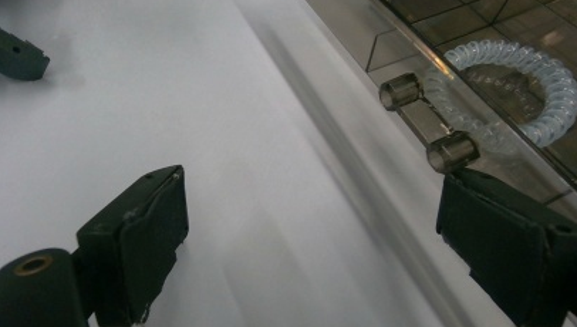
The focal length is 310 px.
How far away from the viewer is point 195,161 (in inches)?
5.39

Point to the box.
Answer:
(483, 36)

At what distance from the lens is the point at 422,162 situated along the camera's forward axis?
0.470 feet

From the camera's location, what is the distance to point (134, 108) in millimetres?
150

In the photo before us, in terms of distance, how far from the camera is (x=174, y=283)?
111 millimetres

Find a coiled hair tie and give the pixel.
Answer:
(516, 90)

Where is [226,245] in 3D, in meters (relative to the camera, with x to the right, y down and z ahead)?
(-0.024, 0.032, 0.119)

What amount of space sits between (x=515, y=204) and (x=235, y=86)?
13.0 centimetres

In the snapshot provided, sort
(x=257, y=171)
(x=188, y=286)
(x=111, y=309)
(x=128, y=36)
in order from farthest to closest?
(x=128, y=36), (x=257, y=171), (x=188, y=286), (x=111, y=309)

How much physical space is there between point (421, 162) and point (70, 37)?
0.20 meters

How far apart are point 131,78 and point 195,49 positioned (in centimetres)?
3.8

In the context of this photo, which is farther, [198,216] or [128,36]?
[128,36]

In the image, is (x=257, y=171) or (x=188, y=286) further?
(x=257, y=171)

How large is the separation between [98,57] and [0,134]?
59 millimetres

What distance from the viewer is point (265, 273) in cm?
11.4

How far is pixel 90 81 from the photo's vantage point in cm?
15.7

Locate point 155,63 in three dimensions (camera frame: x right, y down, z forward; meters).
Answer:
(-0.072, -0.054, 0.166)

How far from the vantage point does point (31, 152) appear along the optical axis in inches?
5.29

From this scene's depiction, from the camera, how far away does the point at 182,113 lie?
0.15 metres
